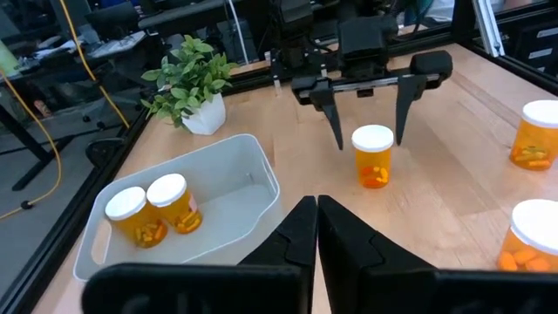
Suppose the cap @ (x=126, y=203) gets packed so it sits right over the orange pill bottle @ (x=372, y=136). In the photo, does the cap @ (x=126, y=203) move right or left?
right
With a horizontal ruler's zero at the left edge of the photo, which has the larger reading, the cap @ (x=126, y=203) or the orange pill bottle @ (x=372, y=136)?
the orange pill bottle
